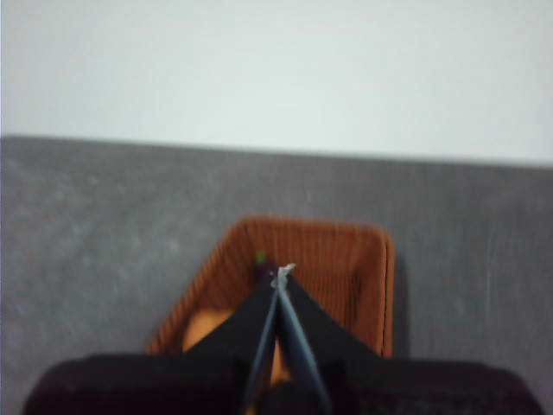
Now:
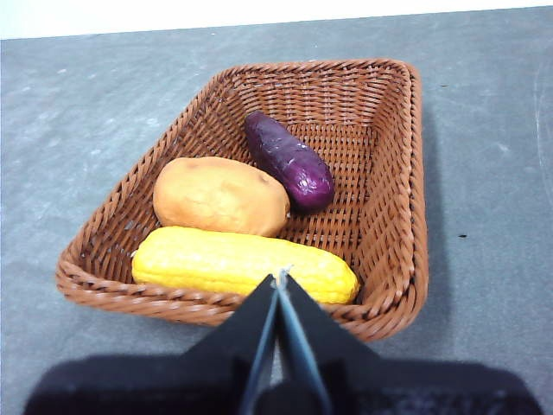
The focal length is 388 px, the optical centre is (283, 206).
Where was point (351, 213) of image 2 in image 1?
hidden
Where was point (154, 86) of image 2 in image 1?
[175, 208]
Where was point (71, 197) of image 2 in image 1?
[104, 322]
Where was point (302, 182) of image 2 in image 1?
hidden
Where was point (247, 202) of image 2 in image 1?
hidden
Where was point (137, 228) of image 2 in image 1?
hidden
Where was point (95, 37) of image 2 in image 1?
[122, 145]
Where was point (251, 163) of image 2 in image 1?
hidden
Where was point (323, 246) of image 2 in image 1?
hidden
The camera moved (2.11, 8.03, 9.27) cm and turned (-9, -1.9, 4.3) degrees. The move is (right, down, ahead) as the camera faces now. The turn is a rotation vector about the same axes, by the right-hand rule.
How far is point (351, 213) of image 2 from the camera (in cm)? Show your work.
Same point in image 1: hidden, so can't triangulate
Depth ≈ 29.6 cm
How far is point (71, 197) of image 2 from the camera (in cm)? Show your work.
Same point in image 1: (104, 322)
Lens distortion: small
Corrected for the turn = (104, 322) rotated by (9, 1.9, -4.3) degrees = (132, 269)
Parallax in y = 269 − 197 = 72 px
Pixels from centre = 269 − 206 = 63 px
Depth = (focal length × move down − pixels from centre × move ahead) ÷ parallax = (388 × 8.03 − 63 × 9.27) ÷ 72 = (3115.64 − 584.01) ÷ 72 = 2531.63 ÷ 72 = 35.2 cm
